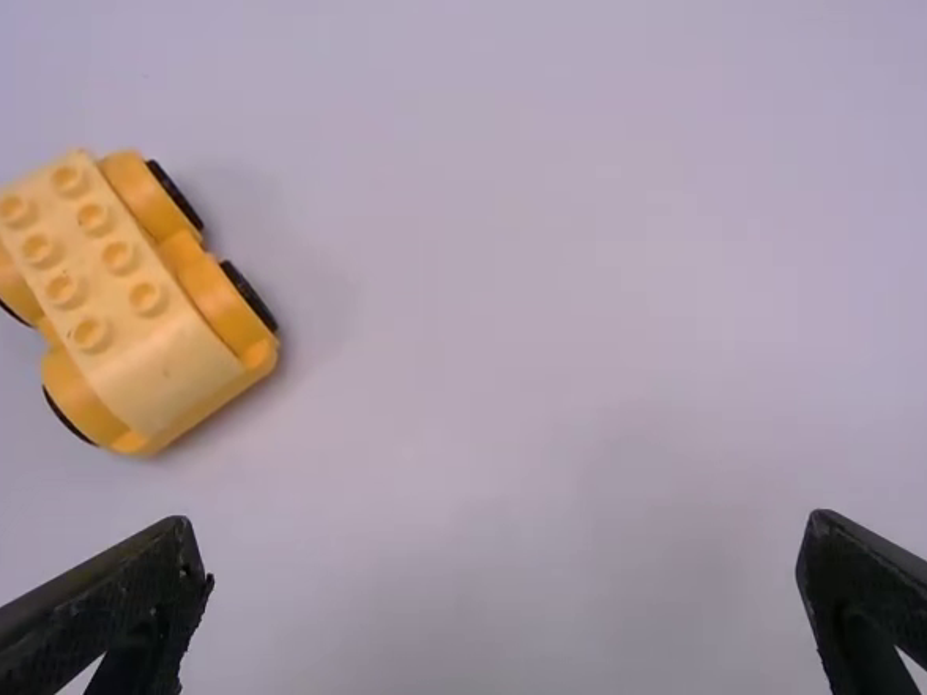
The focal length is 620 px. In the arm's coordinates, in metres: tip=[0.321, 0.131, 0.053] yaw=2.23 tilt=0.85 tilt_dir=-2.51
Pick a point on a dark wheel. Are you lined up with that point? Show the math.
Dark wheel: at (153, 166)
Going straight down, the gripper lands at: (494, 567)
Offset right in the picture ≈ -0.106 m
Offset up in the picture ≈ 0.115 m
Picture right, in the arm's axes = (cos(yaw), sin(yaw)) = (cos(2.23), sin(2.23)) = (-0.612, 0.790)
Picture up, in the arm's axes = (-sin(yaw), cos(yaw)) = (-0.790, -0.612)
Move = offset right × picture right + offset up × picture up = -0.106 × (-0.612, 0.790) + 0.115 × (-0.790, -0.612) = (-0.026, -0.154) m
New position = tip + move = (0.321, 0.131) + (-0.026, -0.154) = (0.295, -0.023) m
Length of the move = √((-0.026)² + (-0.154)²) = 0.156 m
Lined up (within 0.02 m)? 0.156 ≥ 0.02, so no
